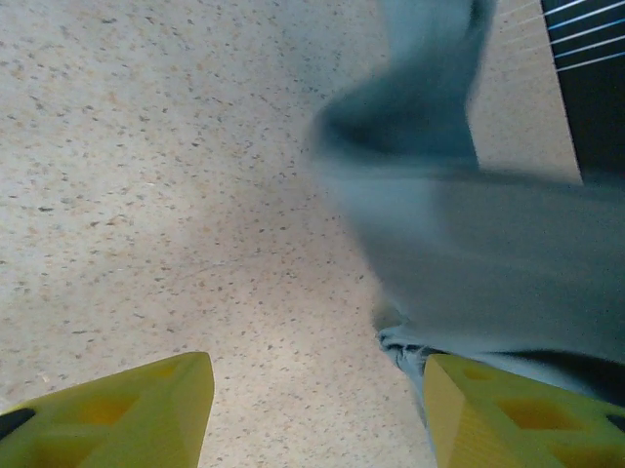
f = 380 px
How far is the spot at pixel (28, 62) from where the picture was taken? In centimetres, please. 20.9 centimetres
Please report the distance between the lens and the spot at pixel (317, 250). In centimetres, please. 32.3 centimetres
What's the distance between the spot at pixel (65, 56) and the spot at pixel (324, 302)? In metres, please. 0.252 metres
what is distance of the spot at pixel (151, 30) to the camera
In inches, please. 9.5 inches
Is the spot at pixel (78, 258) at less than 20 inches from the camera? yes
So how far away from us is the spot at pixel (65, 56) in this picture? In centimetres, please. 21.8 centimetres
